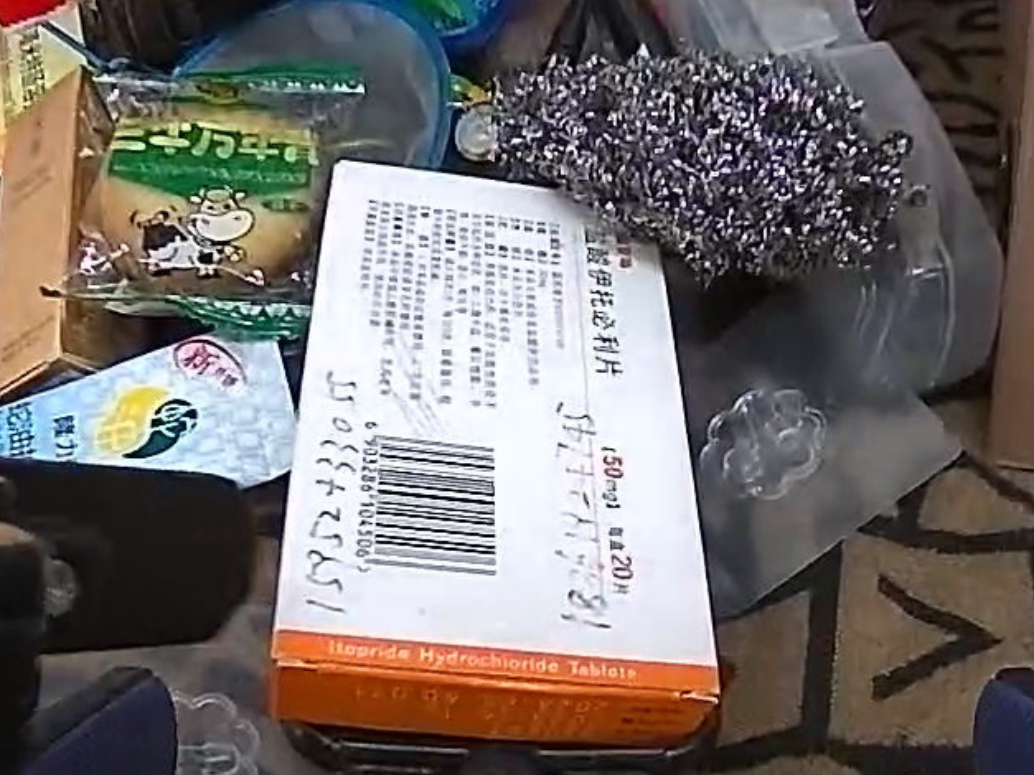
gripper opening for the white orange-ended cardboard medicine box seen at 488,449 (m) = 0.067
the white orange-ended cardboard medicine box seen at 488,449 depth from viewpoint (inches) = 8.0
